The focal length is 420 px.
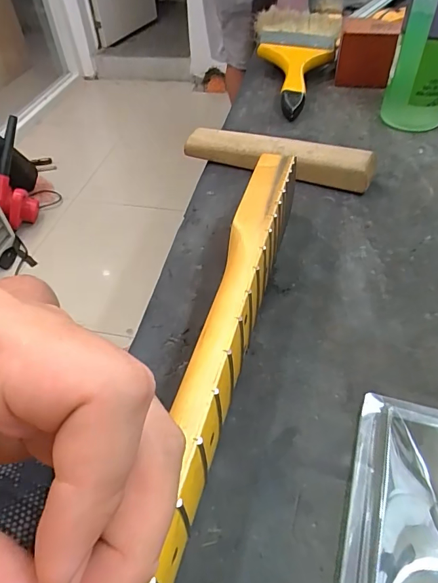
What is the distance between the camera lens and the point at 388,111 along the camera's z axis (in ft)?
1.46

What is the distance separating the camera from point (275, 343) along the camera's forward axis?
0.870 feet

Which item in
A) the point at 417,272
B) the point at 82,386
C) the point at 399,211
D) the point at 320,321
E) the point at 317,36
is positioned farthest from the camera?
the point at 317,36

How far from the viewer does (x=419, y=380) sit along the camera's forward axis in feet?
0.79

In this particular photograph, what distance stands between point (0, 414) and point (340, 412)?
180mm

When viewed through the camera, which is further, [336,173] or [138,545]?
[336,173]

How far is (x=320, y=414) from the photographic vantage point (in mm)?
233

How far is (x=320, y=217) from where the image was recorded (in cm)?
34.9

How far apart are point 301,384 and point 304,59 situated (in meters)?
0.43

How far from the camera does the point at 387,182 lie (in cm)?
37.8

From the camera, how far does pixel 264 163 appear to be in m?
0.30

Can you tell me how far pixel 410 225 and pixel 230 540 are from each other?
0.27m

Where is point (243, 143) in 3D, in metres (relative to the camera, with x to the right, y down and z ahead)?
(0.023, -0.139, 0.393)

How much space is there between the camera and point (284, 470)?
0.21m

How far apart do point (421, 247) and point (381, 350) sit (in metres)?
0.11

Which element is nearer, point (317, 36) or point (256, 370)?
point (256, 370)

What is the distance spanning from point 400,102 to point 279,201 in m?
0.25

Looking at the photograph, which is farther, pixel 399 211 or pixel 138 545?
pixel 399 211

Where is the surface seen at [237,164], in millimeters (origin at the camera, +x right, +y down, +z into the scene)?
(18, -122, 403)

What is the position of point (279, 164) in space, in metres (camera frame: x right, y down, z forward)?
(0.043, -0.091, 0.300)

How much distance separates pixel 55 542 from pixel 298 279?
0.24 meters

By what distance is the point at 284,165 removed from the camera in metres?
0.30

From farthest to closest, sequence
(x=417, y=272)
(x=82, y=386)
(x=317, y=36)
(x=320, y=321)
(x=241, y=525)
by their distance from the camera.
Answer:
(x=317, y=36)
(x=417, y=272)
(x=320, y=321)
(x=241, y=525)
(x=82, y=386)
